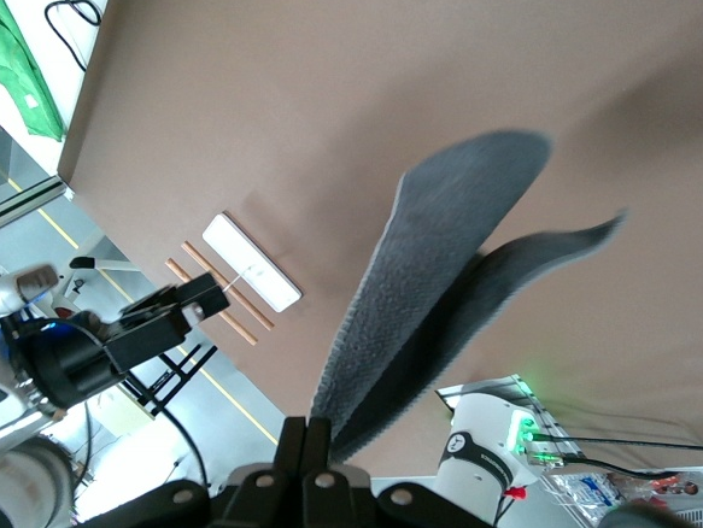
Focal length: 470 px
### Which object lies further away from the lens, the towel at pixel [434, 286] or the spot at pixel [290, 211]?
spot at pixel [290, 211]

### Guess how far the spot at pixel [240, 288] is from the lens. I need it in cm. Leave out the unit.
108.6

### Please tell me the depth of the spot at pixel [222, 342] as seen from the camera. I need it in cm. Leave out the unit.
131.1

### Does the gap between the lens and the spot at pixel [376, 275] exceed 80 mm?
Yes.

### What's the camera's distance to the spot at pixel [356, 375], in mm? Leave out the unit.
172

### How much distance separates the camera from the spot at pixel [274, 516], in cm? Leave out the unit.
10.2

